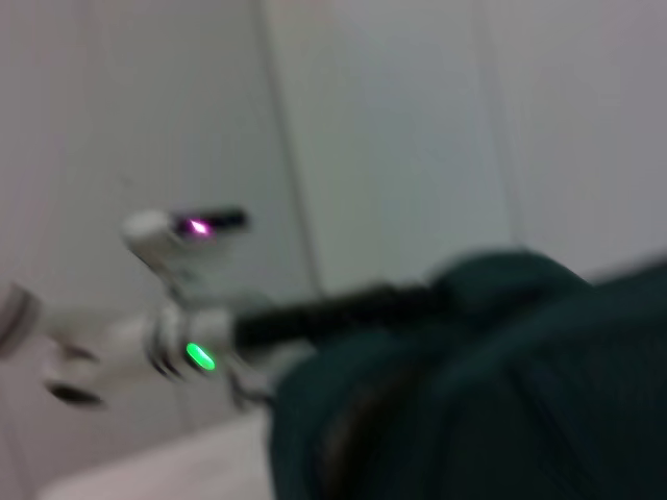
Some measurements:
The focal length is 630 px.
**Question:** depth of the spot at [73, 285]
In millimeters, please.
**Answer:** 1272mm.

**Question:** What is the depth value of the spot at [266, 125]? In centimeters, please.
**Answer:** 133.0cm.

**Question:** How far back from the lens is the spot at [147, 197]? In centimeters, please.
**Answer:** 128.8cm.

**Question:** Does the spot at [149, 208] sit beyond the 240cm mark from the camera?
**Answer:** No.

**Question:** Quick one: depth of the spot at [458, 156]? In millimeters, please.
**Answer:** 771mm.

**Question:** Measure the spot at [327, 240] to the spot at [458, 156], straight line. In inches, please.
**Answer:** 19.6in.

